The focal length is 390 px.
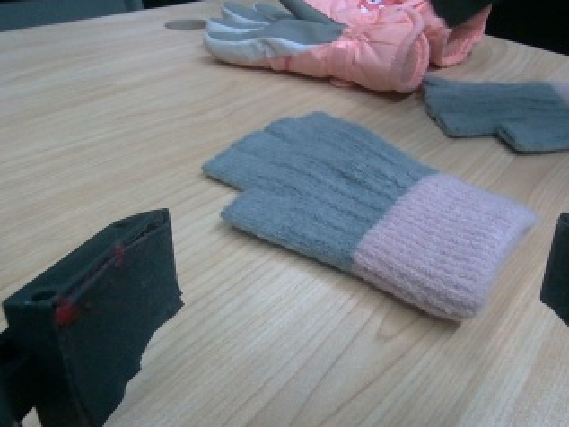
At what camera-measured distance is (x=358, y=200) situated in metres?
0.184

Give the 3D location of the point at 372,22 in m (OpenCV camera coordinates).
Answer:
(0.071, -0.154, 0.307)

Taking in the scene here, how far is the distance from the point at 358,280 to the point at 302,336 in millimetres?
35

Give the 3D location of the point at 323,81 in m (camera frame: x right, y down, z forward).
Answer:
(0.034, -0.111, 0.326)

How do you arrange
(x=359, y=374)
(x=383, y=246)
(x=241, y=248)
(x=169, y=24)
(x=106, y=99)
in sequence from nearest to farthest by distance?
(x=359, y=374)
(x=383, y=246)
(x=241, y=248)
(x=106, y=99)
(x=169, y=24)

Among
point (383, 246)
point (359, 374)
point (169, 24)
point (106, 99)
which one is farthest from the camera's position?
point (169, 24)

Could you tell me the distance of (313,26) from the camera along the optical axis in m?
0.319

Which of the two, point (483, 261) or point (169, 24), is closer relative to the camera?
point (483, 261)

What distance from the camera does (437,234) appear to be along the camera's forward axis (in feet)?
0.506

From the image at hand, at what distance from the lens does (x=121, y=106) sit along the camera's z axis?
0.945 ft

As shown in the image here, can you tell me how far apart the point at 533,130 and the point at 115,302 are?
0.270 m

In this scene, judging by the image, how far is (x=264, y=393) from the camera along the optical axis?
0.126 metres

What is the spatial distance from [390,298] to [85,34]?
418mm

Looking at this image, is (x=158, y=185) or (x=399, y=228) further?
(x=158, y=185)

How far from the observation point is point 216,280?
6.42 inches

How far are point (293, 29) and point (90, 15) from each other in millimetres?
1447

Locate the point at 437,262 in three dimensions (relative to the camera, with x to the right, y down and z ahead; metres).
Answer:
(0.058, 0.019, 0.143)

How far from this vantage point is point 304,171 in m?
0.205

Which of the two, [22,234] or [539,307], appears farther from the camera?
[22,234]

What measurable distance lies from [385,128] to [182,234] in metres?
0.156

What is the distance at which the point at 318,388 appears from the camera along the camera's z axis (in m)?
0.127

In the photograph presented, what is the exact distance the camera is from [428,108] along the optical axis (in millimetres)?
282

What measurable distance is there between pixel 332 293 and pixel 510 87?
254 mm
